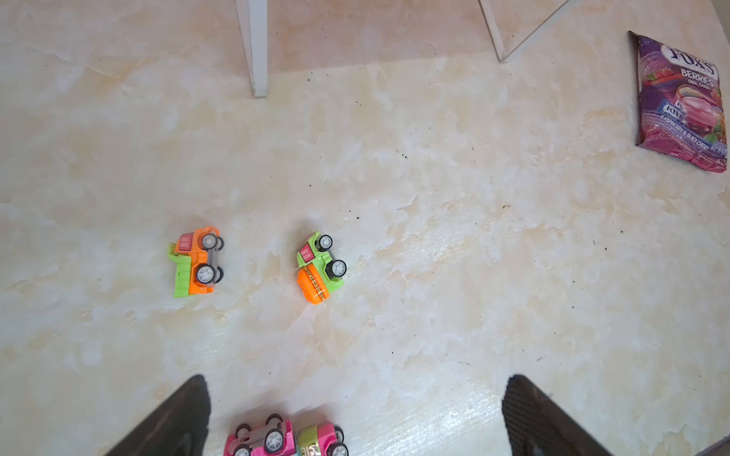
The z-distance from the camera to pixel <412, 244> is 0.316 m.
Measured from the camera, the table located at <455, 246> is 0.328 m away.
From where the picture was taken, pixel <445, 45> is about 0.361 m away.
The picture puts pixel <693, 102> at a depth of 0.410 m.
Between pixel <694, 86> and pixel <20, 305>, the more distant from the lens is pixel <694, 86>.
